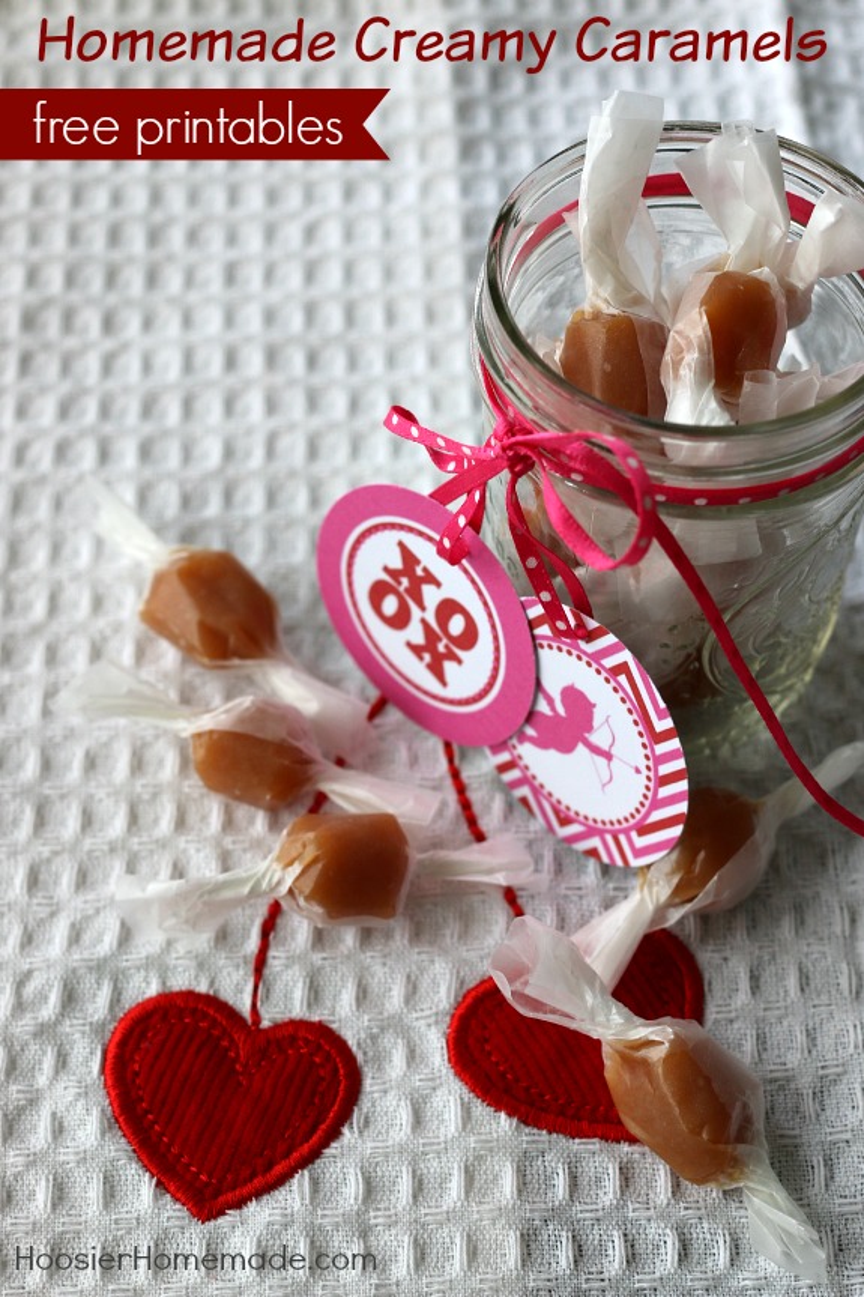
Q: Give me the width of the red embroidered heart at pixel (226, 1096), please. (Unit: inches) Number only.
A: 1.8
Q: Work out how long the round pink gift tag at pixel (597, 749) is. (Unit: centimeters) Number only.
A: 5.3
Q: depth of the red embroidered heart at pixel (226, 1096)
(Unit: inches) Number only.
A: 15.4
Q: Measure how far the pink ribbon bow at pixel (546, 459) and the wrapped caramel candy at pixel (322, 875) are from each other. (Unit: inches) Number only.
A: 3.6
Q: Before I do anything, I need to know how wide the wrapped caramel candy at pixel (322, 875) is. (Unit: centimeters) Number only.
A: 2.1
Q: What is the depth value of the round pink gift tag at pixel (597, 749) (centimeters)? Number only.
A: 39.3
